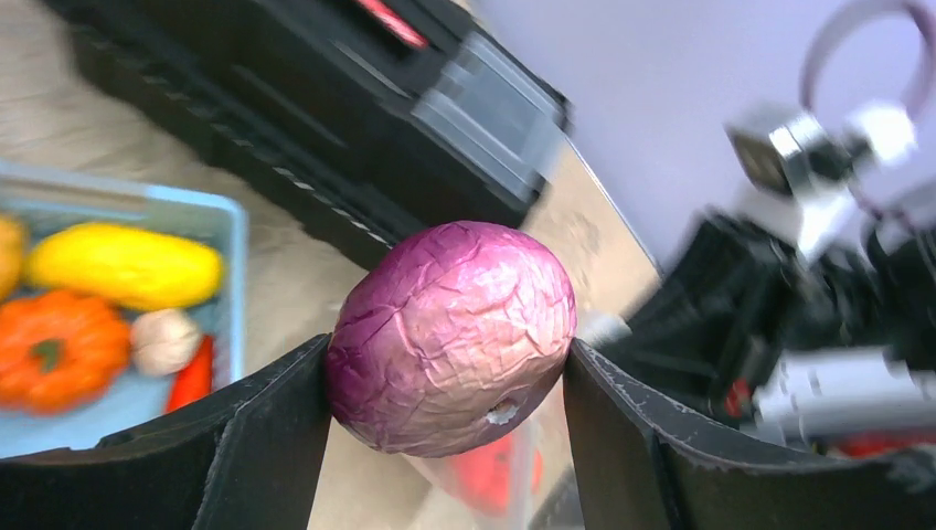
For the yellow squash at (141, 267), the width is 6 cm.
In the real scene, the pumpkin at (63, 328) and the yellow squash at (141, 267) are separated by 6 cm, point to point.
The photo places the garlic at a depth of 35 cm.
